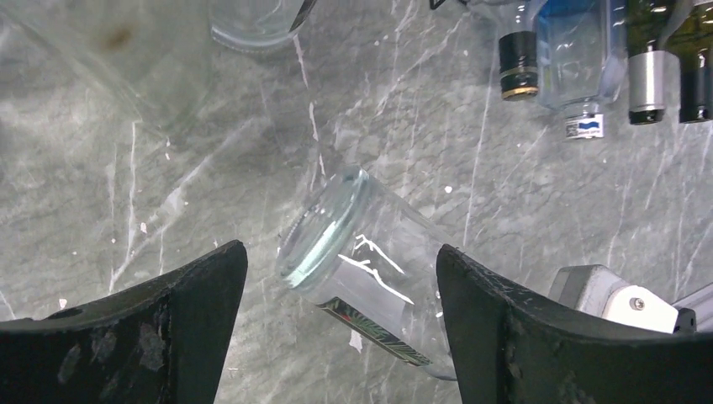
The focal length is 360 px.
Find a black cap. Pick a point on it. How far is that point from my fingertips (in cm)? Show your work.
Where the fingertips would meet: pixel (340, 247), depth ≈ 14.9 cm
Black cap: pixel (518, 88), depth ≈ 29.0 cm
Ahead = object depth − fingertip depth = 29.0 − 14.9 = 14.1 cm
Right of the fingertips ≈ 13.7 cm
Down from the fingertips ≈ -11.0 cm
Distance = √(ahead² + right² + down²) = √(14.1² + 13.7² + (-11.0)²) = 22.5 cm
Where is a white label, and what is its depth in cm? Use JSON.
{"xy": [585, 128], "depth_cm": 31.9}
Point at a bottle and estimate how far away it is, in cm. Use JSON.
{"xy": [580, 24], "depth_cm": 31.5}
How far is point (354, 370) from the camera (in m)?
0.314
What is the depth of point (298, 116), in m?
0.287
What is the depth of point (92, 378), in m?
0.060
